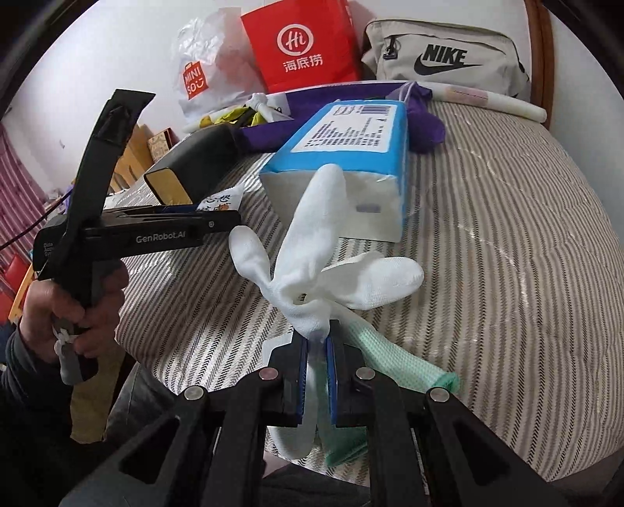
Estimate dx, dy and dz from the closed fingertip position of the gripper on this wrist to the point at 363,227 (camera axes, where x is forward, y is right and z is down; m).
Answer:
(0.025, 0.029, -0.061)

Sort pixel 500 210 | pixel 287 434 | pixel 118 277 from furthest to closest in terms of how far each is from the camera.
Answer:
1. pixel 500 210
2. pixel 118 277
3. pixel 287 434

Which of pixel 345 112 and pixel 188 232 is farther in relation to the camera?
pixel 345 112

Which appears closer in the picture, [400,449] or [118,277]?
[400,449]

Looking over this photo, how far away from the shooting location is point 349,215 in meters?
0.149

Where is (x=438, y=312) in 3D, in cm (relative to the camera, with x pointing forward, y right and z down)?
(12.5, 7.1, 2.7)

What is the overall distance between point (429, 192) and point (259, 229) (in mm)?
150

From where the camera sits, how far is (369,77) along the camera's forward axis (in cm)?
42.7

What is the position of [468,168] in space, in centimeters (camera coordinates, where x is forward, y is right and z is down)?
(19.7, 15.6, -10.0)

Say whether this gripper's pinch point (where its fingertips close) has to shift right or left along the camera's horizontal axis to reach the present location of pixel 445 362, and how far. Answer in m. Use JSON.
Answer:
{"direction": "right", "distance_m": 0.068}

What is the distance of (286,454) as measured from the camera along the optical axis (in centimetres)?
9.2

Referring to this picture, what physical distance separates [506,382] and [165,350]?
0.228 metres

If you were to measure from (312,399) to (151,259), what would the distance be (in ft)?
0.744

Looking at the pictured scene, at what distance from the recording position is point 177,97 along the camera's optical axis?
0.482m

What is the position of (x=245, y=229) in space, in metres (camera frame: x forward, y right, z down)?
(0.141, -0.044, -0.022)

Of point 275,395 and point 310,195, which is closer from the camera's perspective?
point 275,395

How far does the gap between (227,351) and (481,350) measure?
0.154 meters

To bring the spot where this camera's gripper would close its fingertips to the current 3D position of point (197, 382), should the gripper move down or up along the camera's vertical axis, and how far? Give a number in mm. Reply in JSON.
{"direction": "down", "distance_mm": 41}

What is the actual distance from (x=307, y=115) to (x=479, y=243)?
1.153 feet

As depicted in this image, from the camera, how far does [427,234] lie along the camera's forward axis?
6.27 inches

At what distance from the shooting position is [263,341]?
140mm

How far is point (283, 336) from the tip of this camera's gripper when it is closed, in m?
0.020

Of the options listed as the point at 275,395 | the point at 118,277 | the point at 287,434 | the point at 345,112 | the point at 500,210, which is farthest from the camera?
the point at 345,112

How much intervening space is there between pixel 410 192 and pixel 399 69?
365 millimetres

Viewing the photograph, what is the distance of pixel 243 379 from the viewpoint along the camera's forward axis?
0.072 metres

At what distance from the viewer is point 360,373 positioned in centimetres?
7.6

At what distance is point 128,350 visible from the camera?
0.521ft
